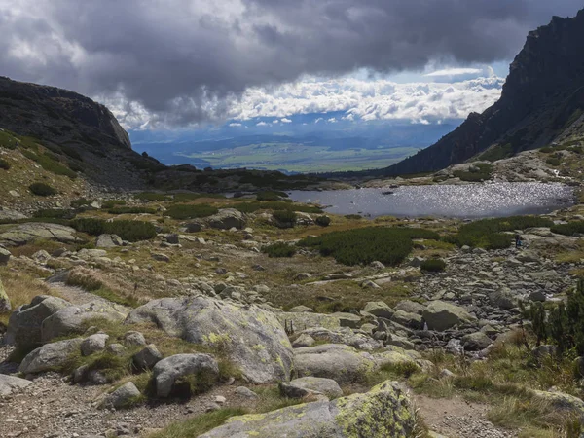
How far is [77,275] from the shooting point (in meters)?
15.9

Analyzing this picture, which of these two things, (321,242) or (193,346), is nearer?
(193,346)

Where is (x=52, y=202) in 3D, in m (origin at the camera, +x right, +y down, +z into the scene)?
(-27.90, -1.87, 47.41)

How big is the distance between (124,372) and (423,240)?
2900 cm

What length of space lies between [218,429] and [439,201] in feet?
248

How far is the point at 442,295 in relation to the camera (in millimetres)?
20109

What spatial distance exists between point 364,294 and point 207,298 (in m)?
11.9

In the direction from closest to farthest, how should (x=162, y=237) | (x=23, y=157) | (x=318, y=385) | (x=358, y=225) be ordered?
(x=318, y=385), (x=162, y=237), (x=358, y=225), (x=23, y=157)

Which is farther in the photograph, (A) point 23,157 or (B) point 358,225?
(A) point 23,157

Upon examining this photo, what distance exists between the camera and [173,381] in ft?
23.4

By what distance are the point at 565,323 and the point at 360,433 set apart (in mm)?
8525

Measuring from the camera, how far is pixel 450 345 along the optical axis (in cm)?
1403

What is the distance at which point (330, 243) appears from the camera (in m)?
32.0

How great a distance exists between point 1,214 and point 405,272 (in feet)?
109

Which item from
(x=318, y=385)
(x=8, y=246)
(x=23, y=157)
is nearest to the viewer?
(x=318, y=385)

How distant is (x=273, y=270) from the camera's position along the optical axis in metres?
26.2

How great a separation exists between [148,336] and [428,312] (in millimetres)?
11507

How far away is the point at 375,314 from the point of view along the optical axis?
1725cm

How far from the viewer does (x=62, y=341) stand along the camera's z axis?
28.5 ft

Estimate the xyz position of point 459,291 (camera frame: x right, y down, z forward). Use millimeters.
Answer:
(8398, 3627, 20391)

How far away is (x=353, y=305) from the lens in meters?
18.3

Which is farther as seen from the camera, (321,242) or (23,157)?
(23,157)

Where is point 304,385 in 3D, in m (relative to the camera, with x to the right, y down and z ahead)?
(0.22, 2.96, 7.23)
